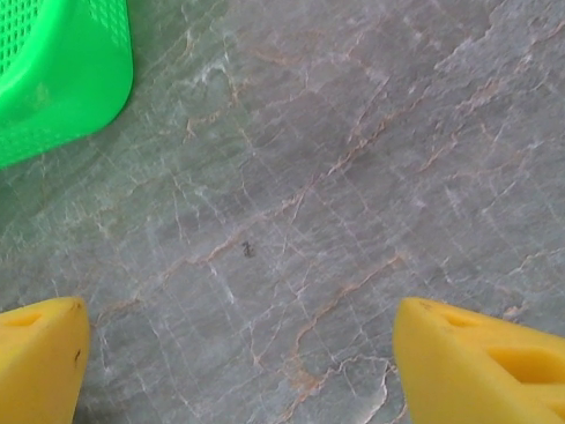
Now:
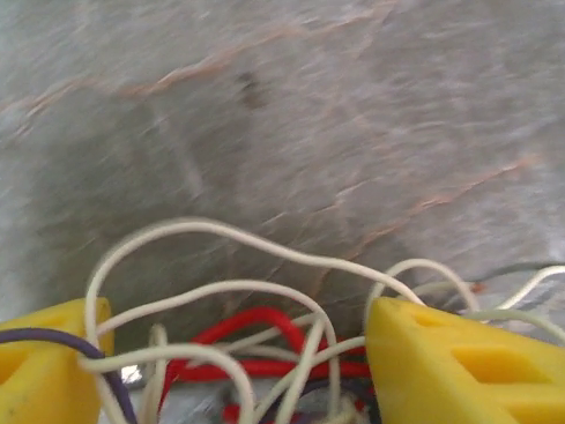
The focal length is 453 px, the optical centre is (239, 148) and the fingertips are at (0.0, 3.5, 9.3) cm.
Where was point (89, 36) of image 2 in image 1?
[184, 241]
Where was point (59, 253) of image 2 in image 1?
[181, 338]
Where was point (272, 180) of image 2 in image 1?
[264, 290]
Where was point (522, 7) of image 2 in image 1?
[371, 176]
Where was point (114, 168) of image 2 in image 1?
[198, 295]
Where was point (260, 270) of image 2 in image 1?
[267, 338]
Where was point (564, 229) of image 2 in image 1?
[439, 293]
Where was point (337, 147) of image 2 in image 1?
[292, 268]
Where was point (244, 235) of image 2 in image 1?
[256, 319]
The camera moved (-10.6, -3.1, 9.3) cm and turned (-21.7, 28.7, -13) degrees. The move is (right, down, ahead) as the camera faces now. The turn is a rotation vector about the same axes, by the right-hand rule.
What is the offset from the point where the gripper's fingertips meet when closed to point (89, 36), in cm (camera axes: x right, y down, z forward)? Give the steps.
Match in image 1: (184, 241)
Lens distortion: small
Corrected for the turn = (184, 241) rotated by (21.7, -28.7, 13) degrees = (-91, 17)
Parallax in x = -91 - 89 = -180 px
Pixels from centre = -91 - 239 = -330 px
Depth = (focal length × move right - pixels from centre × move ahead) / parallax = (453 × (-10.6) - (-330) × 9.3) / (-180) = (-4801.8 - (-3069)) / (-180) = -1732.8 / (-180) = 9.6 cm
Right of the camera = (x - centre x) × depth / focal length = (89 - 239) × 9.6 / 453 = -3.2 cm
Down from the camera = (y - centre y) × depth / focal length = (36 - 148) × 9.6 / 453 = -2.4 cm
From the fingertips = (right, down, depth) - fingertips = (-3.2, -2.4, 9.6) - (0.0, 3.5, 9.3) = (-3.2, -5.9, 0.3) cm
Between the fingers? no
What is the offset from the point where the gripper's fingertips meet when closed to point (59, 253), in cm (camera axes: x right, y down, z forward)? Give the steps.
Match in image 1: (181, 338)
Lens distortion: small
Corrected for the turn = (181, 338) rotated by (21.7, -28.7, 13) degrees = (-104, 127)
Parallax in x = -104 - 59 = -163 px
Pixels from centre = -104 - 239 = -343 px
Depth = (focal length × move right - pixels from centre × move ahead) / parallax = (453 × (-10.6) - (-343) × 9.3) / (-163) = (-4801.8 - (-3189.9)) / (-163) = -1611.9 / (-163) = 9.9 cm
Right of the camera = (x - centre x) × depth / focal length = (59 - 239) × 9.9 / 453 = -3.9 cm
Down from the camera = (y - centre y) × depth / focal length = (253 - 148) × 9.9 / 453 = 2.3 cm
From the fingertips = (right, down, depth) - fingertips = (-3.9, 2.3, 9.9) - (0.0, 3.5, 9.3) = (-3.9, -1.2, 0.6) cm
Between the fingers? maybe
